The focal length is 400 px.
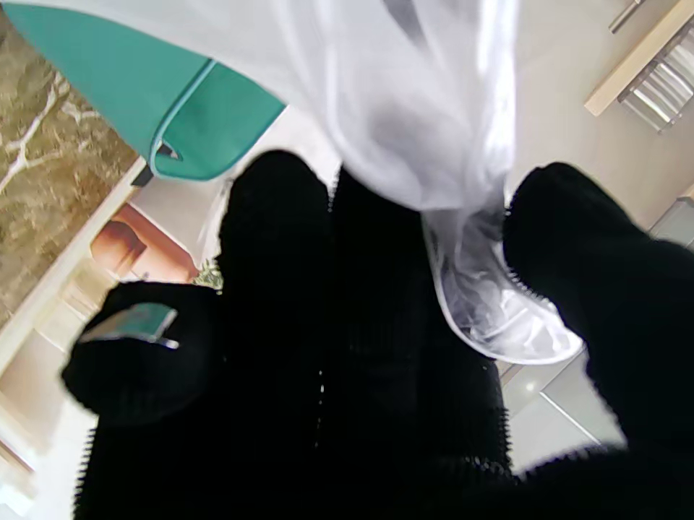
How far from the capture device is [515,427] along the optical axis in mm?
661

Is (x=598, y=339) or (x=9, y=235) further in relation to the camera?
(x=9, y=235)

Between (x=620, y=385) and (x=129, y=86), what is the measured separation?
0.27 m

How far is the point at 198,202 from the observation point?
2.041ft

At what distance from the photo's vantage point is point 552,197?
7.9 centimetres

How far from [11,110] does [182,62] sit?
0.652 feet

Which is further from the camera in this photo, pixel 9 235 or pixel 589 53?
pixel 589 53

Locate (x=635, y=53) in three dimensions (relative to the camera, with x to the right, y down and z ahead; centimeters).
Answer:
(44.1, -31.6, 58.3)

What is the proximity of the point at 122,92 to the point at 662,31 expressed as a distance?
74.4 centimetres

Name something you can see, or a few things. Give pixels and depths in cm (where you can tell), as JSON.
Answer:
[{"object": "glove", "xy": [427, 107]}, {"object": "container", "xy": [145, 94], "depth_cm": 23.5}]

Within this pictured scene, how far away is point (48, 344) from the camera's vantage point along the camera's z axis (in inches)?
26.11

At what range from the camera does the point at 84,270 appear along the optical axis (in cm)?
62.9

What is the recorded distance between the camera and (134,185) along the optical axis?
58.4 cm

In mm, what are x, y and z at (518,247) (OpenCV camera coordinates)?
(37, -3, 85)

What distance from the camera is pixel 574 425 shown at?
658mm

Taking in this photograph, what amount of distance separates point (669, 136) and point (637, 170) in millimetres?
72

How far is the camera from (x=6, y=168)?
0.36m
